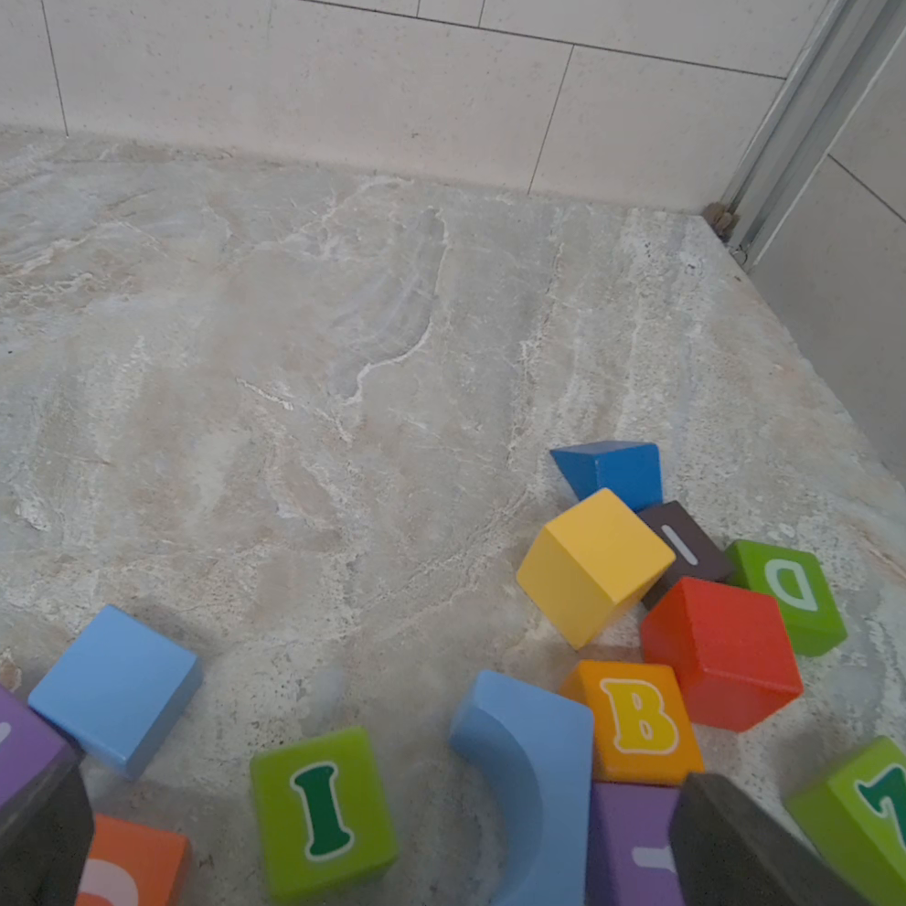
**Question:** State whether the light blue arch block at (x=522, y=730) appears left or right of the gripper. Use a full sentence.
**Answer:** Measured against the claw, the light blue arch block at (x=522, y=730) lies right.

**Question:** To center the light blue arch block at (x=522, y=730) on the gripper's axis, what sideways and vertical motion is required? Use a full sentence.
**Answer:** The sideways and vertical offset from the gripper's axis to the light blue arch block at (x=522, y=730) is 3.4 cm right and 3.4 cm down.

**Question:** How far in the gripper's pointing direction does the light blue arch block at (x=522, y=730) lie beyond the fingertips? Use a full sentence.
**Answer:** The light blue arch block at (x=522, y=730) lies ahead of the gripper tips, along the gripper axis, by 4.1 cm.

